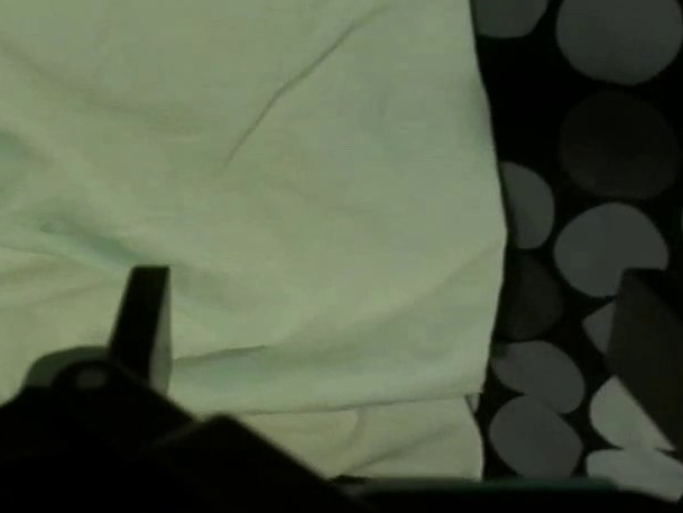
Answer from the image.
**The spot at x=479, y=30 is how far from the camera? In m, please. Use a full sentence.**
From where the picture was taken, the spot at x=479, y=30 is about 0.327 m away.

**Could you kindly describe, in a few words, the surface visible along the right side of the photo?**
Black with greyish polka dots

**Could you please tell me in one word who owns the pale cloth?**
Unknown

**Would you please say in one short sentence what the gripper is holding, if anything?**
The gripper doesn't appear to be holding anything.

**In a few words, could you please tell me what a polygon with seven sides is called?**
A heptagon

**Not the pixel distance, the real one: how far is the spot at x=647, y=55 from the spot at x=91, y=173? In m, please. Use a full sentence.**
The segment joining the spot at x=647, y=55 and the spot at x=91, y=173 has a length of 0.272 m.

